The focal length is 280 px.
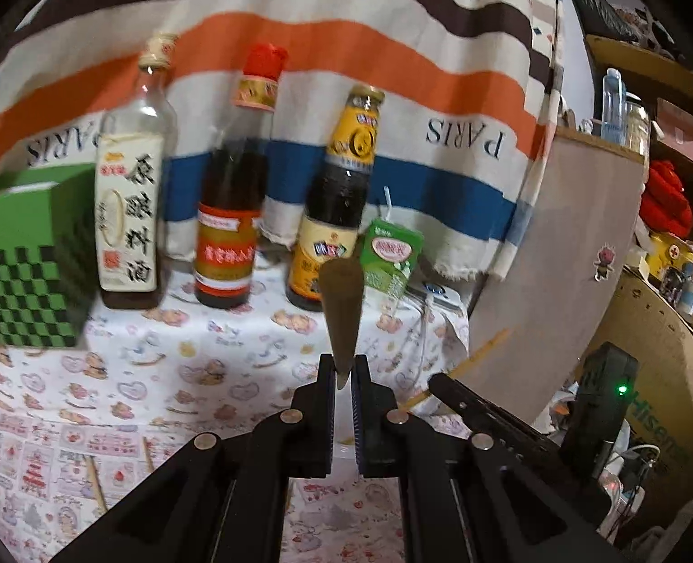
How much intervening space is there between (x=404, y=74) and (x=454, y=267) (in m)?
0.23

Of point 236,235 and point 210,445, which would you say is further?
point 236,235

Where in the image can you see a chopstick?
[342, 310]

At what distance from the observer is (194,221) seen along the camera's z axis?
0.23 m

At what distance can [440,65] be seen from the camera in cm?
26.1

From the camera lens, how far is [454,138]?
0.958 ft

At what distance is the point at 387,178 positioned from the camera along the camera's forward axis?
32.2 centimetres

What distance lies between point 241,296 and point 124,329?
125 mm

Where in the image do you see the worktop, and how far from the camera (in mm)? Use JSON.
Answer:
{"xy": [169, 364], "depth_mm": 222}

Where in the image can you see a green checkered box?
(20, 278)

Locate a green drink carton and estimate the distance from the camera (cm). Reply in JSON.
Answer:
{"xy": [389, 257], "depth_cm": 32.5}

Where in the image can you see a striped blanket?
(431, 57)

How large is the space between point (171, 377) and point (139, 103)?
256 mm

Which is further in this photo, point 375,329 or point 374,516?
point 375,329

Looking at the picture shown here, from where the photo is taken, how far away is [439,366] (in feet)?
1.59

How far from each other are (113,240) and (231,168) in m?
0.12

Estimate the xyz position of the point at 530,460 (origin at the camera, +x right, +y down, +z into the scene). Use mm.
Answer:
(100, 94, 101)

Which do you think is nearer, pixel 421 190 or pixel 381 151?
pixel 381 151

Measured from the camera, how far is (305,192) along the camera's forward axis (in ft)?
0.89

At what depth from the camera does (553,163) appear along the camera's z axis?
297 mm

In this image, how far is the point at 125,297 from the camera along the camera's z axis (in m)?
0.20

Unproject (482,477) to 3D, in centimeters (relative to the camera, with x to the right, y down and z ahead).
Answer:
(3.3, 4.7, 4.9)
